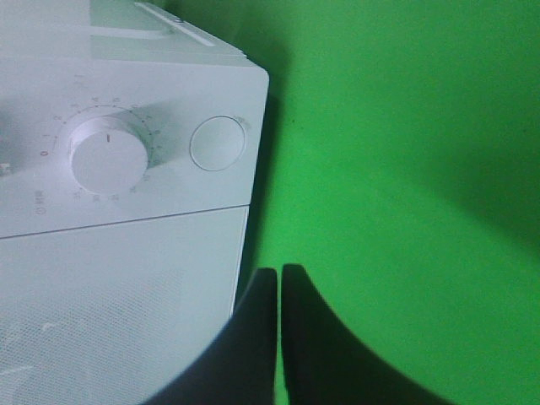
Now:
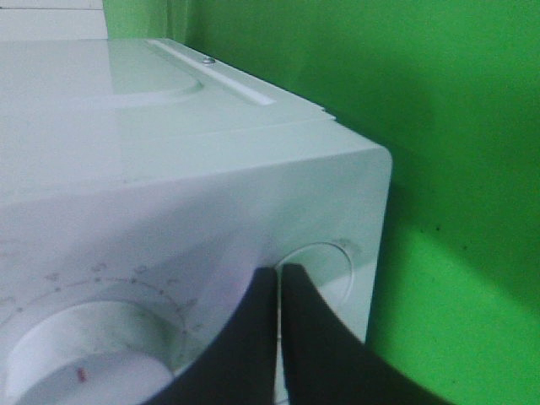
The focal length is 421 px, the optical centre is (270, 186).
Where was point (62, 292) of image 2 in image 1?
[98, 107]
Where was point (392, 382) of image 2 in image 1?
on the gripper
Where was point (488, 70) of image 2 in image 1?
[313, 32]
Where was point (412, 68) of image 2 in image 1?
[286, 31]
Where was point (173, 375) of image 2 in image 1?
[147, 157]
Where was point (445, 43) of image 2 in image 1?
[299, 18]
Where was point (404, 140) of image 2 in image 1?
[281, 70]
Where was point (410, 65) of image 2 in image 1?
[285, 29]
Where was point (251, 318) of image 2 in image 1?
on the gripper
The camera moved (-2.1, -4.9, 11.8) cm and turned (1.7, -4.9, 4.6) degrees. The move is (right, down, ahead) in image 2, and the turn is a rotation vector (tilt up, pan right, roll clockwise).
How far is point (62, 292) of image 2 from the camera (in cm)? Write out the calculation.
In image 1: (98, 107)
Lens distortion: small
Corrected for the turn = (98, 107) rotated by (-1.7, 4.9, -4.6) degrees = (134, 134)
Disparity in y = 134 - 292 = -158 px
Pixels from centre = 134 - 186 = -52 px
Depth = (focal length * move down - pixels from centre * move ahead) / disparity = (421 * (-4.9) - (-52) * 11.8) / (-158) = (-2062.9 - (-613.6)) / (-158) = -1449.3 / (-158) = 9.2 cm
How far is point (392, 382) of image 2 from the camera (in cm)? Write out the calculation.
In image 1: it moves with the camera, so can't triangulate
Depth by eye: about 6.7 cm
